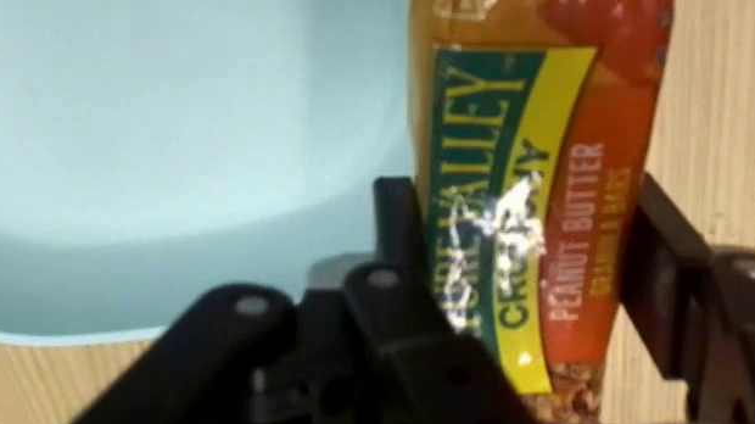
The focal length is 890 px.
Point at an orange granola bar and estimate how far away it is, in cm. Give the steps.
Position in the image: (540, 14)
Endpoints: (411, 82), (651, 129)
Apparent span = sqrt((651 - 411)^2 + (129 - 82)^2) = 245 px
True span ≈ 3.8 cm
Depth = focal length * true span / apparent span = 890 * 3.8 / 245 = 13.8 cm
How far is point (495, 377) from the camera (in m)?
0.094
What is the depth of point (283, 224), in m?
0.271
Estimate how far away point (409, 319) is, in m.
0.110
